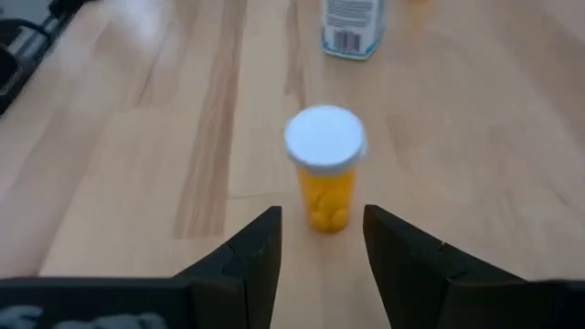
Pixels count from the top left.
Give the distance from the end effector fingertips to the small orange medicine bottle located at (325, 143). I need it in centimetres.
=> 2.8 centimetres
